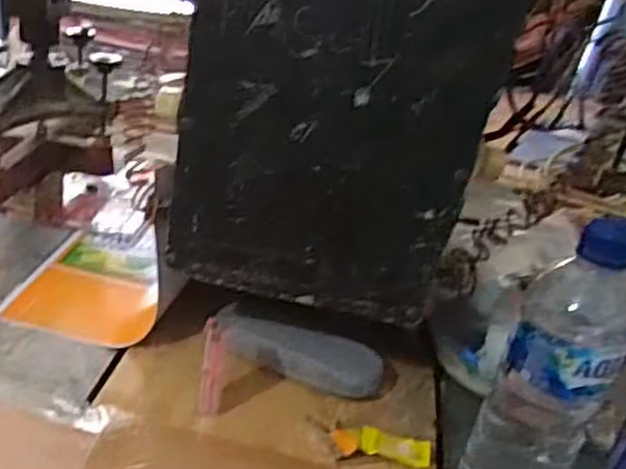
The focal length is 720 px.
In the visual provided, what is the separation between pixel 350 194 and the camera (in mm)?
517

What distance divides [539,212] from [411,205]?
0.455 ft

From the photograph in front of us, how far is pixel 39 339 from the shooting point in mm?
617

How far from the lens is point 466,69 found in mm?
487

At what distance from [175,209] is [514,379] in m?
0.260

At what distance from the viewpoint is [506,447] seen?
1.682 ft

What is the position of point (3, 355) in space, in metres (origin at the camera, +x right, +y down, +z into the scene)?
(-0.270, 0.104, 0.589)

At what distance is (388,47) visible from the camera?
0.478 metres

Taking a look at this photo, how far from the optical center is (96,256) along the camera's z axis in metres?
0.769

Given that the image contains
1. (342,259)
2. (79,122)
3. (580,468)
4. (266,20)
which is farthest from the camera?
(79,122)

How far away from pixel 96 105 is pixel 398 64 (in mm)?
470

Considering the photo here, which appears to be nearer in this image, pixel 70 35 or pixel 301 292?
pixel 301 292

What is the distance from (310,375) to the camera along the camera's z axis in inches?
24.50

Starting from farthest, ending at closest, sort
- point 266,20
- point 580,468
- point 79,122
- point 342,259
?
point 79,122 > point 580,468 > point 342,259 > point 266,20

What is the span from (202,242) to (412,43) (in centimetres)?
19.6

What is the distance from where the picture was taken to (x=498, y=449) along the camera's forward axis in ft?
1.692

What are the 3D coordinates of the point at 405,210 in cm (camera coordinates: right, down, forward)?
(6.0, -1.5, 52.1)

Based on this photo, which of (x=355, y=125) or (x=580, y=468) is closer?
(x=355, y=125)

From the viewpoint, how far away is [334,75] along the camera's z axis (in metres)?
0.488

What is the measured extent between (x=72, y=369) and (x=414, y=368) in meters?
0.316

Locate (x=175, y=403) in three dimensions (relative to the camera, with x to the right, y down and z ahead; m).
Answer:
(-0.115, 0.142, 0.587)

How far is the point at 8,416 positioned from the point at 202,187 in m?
0.232

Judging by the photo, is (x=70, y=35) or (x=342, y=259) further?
(x=70, y=35)
